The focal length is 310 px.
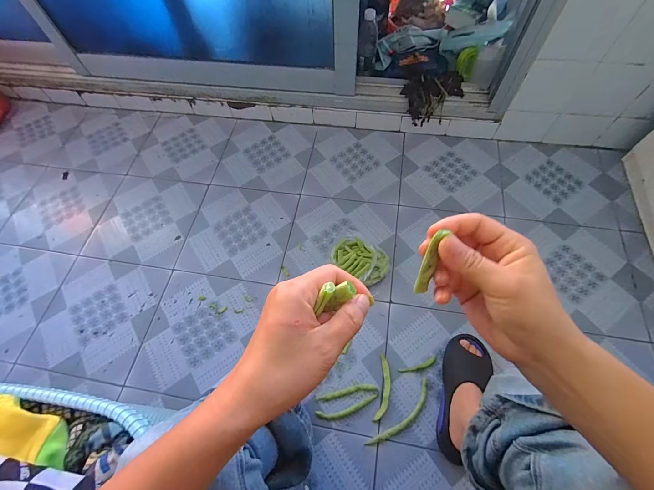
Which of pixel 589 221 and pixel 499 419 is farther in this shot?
pixel 589 221

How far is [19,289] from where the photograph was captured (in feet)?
2.74

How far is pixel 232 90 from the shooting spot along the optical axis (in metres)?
1.04

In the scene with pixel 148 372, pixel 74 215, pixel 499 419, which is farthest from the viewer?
pixel 74 215

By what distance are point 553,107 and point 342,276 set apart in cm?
99.8

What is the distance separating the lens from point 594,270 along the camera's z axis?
2.578 feet

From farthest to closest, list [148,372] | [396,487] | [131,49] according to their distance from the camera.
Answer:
[131,49], [148,372], [396,487]

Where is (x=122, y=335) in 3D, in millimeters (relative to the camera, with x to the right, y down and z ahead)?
(-519, 229, 775)

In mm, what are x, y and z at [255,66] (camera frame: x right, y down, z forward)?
(-228, -569, 972)

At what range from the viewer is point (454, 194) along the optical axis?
0.91 m

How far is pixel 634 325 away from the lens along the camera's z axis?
28.52 inches

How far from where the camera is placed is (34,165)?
3.414 feet

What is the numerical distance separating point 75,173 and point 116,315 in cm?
56.2

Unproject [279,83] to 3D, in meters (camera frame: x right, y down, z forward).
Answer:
(-0.154, -0.525, 0.990)

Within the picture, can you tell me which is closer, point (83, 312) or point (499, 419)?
point (499, 419)

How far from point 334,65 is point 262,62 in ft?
0.79

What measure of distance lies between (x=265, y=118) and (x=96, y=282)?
2.378 ft

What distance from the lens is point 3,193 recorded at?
996 millimetres

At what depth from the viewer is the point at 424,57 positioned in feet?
3.04

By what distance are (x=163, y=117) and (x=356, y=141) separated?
721mm

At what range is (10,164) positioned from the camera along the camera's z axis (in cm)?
103.6

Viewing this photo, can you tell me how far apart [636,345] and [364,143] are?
88.0 centimetres

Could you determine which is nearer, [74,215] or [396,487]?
[396,487]
